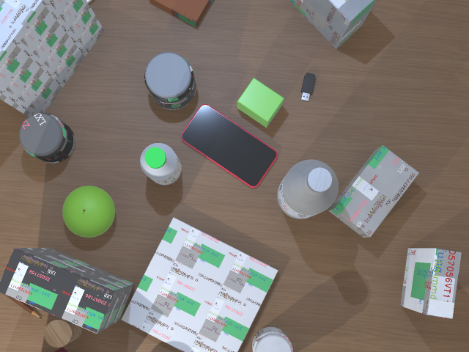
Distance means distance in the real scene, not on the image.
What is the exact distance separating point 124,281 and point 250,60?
411 mm

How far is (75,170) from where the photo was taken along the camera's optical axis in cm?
129.6

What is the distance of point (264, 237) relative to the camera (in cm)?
128.5

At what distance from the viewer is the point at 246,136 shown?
50.85 inches

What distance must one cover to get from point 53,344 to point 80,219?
0.19 m

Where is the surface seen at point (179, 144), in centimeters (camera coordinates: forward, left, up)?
(129.9, 9.0, 5.1)

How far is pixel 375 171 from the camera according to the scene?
1.22m

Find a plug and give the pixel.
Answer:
(308, 86)

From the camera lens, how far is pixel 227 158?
4.228 ft

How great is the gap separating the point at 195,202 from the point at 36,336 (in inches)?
13.04

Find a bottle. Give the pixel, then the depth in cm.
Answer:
(308, 189), 102.7 cm

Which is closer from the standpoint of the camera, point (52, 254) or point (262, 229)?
point (52, 254)

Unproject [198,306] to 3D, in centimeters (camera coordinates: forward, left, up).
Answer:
(125.5, 5.6, -20.5)

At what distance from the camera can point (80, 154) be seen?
4.259 feet

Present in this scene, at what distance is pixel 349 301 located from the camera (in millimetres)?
1276

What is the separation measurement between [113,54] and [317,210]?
1.491ft

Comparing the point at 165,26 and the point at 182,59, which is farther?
the point at 165,26

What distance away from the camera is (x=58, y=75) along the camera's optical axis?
49.28 inches

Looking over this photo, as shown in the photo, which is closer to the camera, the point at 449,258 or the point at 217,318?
the point at 449,258
